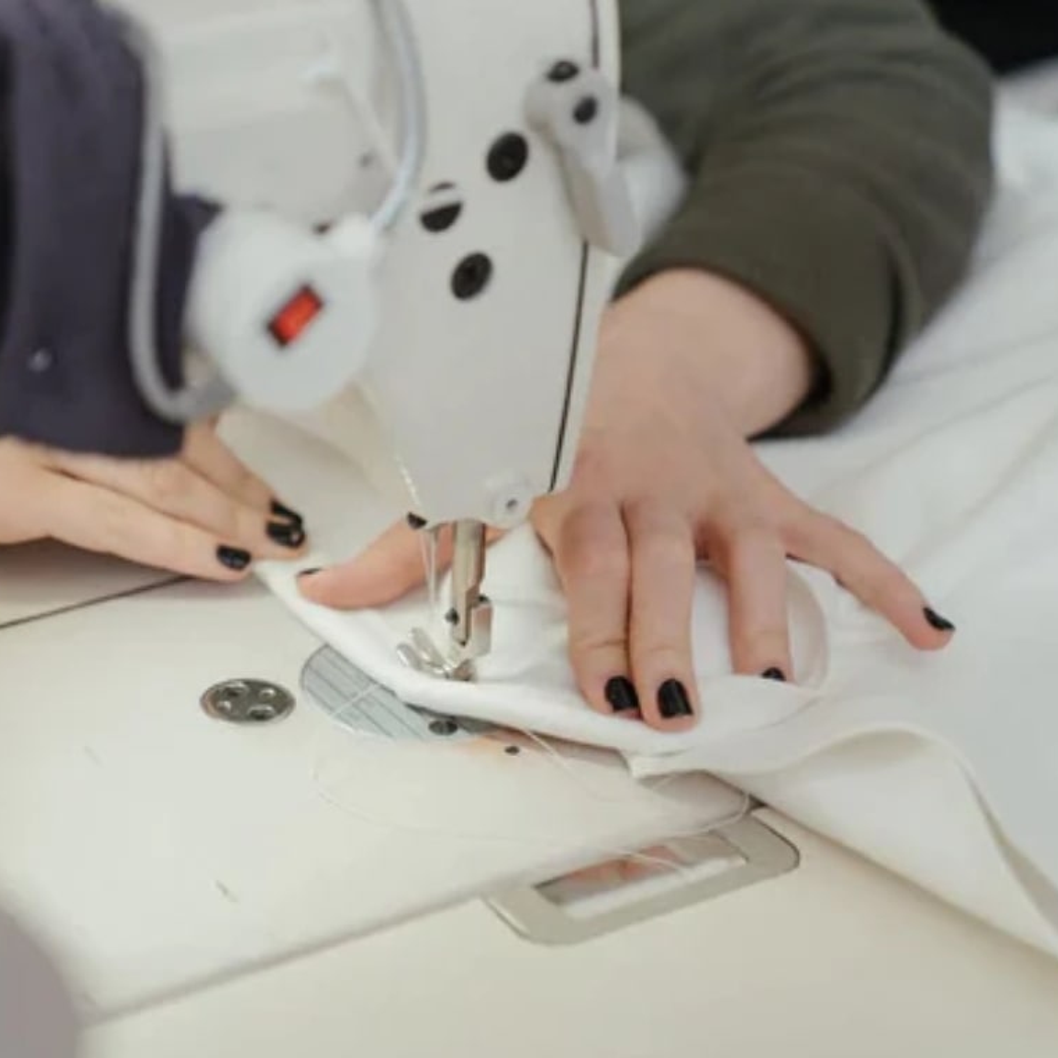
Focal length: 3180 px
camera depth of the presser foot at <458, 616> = 74.4 cm
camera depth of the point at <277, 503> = 82.7 cm
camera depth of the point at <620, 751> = 73.7 cm
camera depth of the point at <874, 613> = 76.1 cm
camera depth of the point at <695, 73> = 98.2 cm
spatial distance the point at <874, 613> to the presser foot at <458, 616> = 10.2 cm
